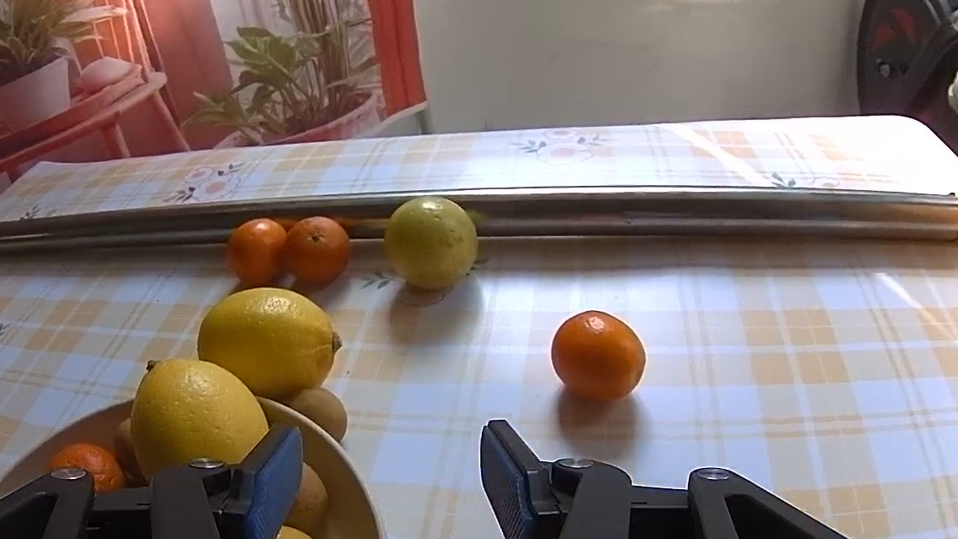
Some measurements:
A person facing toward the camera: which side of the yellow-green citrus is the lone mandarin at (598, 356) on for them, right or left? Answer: left
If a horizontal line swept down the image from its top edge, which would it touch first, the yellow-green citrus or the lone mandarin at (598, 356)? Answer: the yellow-green citrus
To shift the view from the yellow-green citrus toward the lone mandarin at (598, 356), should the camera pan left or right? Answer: right
